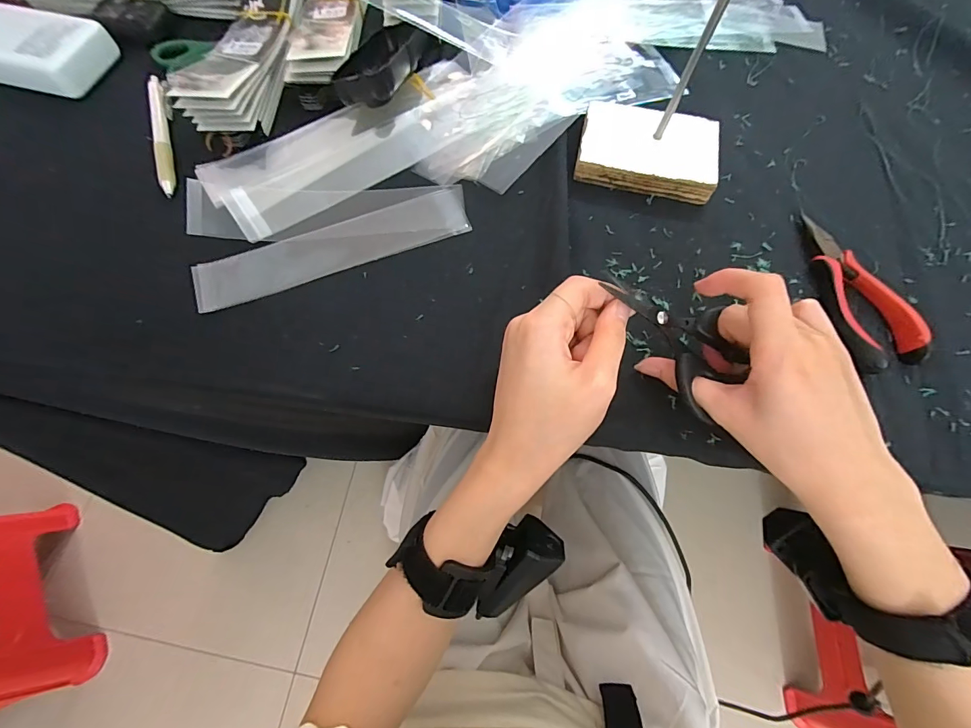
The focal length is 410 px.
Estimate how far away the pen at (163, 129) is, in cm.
33.0
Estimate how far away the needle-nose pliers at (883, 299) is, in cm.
27.0
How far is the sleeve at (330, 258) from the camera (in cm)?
29.5
